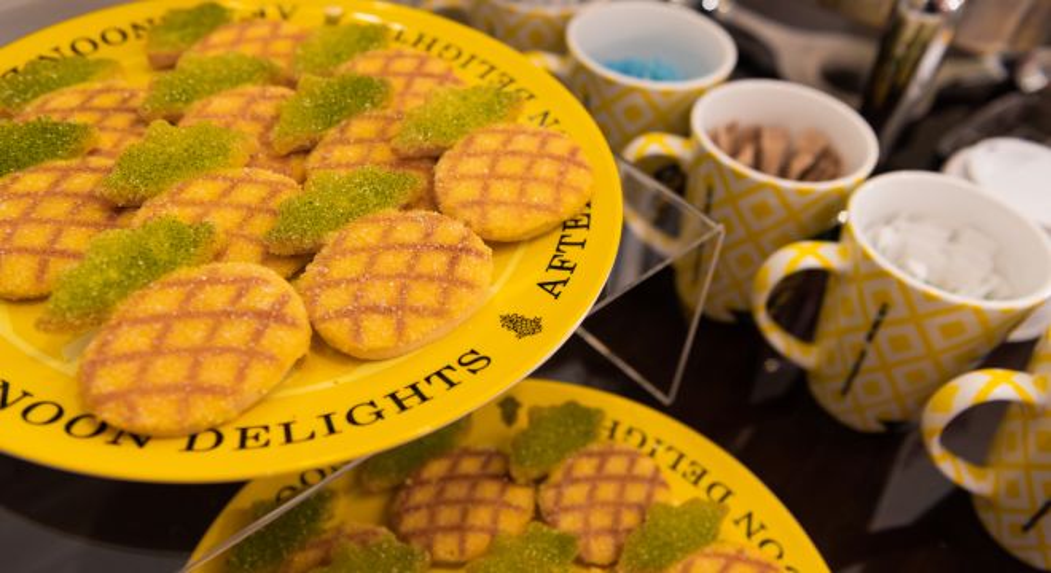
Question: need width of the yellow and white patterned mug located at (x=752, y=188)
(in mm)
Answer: 88

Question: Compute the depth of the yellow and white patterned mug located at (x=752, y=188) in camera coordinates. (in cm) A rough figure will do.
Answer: 48

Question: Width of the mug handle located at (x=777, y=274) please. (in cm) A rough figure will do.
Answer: 4

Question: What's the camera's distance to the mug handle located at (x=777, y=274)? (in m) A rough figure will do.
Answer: 0.47

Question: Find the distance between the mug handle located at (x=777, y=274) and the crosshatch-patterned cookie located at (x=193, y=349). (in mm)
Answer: 233

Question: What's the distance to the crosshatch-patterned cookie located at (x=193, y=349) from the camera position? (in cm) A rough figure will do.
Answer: 34

